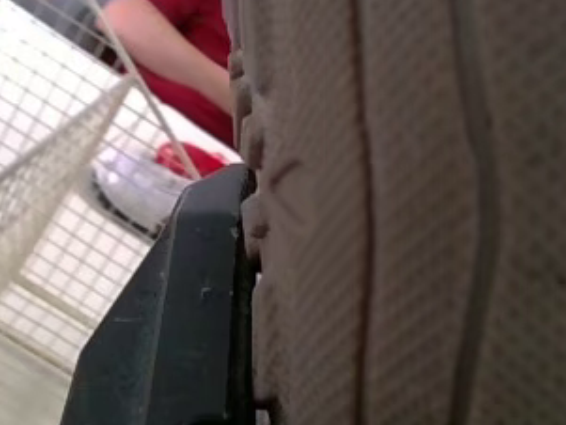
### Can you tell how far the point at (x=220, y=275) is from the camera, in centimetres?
6.9 cm.

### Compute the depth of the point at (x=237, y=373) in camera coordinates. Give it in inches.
2.5 in.

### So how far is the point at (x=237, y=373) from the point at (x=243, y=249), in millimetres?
13 mm.

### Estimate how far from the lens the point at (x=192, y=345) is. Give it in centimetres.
6.4 cm.

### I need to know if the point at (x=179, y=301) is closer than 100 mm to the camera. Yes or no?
Yes.

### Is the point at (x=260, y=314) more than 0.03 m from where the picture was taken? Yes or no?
Yes.

